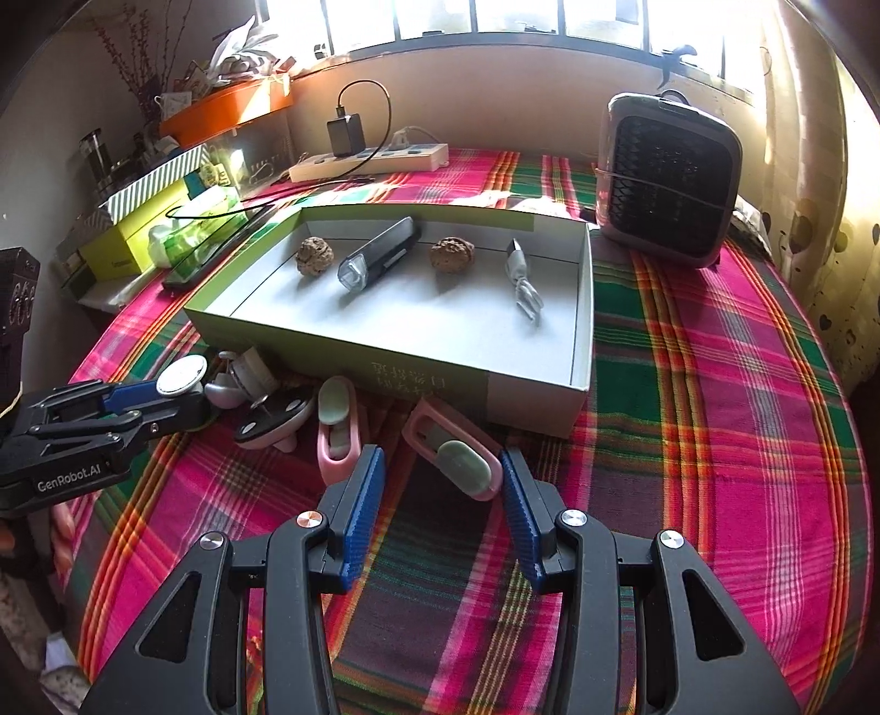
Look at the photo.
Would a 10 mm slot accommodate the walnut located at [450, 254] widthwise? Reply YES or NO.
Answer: NO
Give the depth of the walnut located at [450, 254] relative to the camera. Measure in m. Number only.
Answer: 0.206
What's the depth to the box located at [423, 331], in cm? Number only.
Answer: 19.2
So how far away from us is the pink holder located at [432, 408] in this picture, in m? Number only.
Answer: 0.126
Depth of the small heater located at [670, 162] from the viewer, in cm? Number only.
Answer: 16.6
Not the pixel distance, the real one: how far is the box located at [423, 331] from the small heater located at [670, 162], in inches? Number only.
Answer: 8.6
